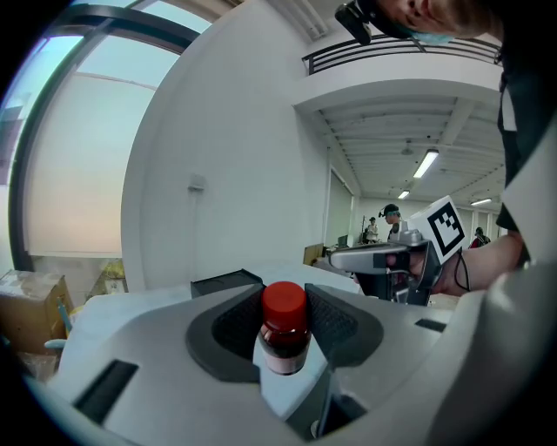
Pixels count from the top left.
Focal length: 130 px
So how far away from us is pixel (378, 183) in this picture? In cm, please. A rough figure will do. 398 centimetres
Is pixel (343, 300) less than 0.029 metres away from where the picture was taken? no
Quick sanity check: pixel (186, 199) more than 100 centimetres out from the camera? no
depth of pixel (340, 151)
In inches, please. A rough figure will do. 98 inches
